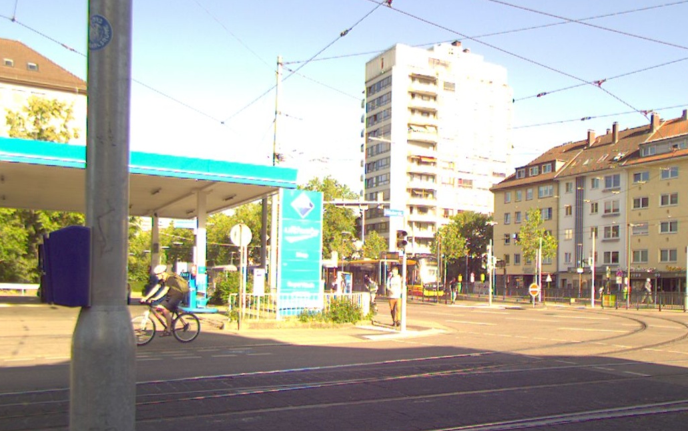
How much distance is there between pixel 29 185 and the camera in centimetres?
2825

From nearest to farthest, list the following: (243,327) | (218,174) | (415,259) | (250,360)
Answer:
(250,360) < (243,327) < (218,174) < (415,259)

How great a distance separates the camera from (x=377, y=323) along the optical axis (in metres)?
19.3

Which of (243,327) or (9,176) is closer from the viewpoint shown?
(243,327)

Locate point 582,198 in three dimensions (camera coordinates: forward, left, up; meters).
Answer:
(76.60, -28.26, 1.89)

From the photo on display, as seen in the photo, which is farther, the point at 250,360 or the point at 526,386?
the point at 250,360

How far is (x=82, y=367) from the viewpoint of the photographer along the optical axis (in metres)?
10.1

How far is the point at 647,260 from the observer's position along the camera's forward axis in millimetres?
67706

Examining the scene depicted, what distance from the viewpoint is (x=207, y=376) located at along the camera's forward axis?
345 inches

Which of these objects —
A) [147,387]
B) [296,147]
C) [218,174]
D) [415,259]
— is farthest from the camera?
[415,259]

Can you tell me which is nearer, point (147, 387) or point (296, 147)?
point (147, 387)

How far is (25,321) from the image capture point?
17.7m

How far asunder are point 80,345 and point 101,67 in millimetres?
13079

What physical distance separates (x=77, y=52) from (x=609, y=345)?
1349cm

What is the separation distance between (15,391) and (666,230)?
6905 cm

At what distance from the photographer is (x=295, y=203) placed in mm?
20107

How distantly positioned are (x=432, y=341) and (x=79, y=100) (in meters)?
13.5

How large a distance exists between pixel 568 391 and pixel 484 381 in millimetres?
1205

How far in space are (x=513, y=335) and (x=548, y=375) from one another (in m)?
6.98

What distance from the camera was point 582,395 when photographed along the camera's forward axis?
24.2ft

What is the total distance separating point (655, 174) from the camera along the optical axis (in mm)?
67716

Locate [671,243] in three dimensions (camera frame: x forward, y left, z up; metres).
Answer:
(65.37, -33.71, -2.73)

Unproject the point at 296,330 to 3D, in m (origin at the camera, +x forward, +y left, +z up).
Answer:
(17.02, 1.21, -2.88)
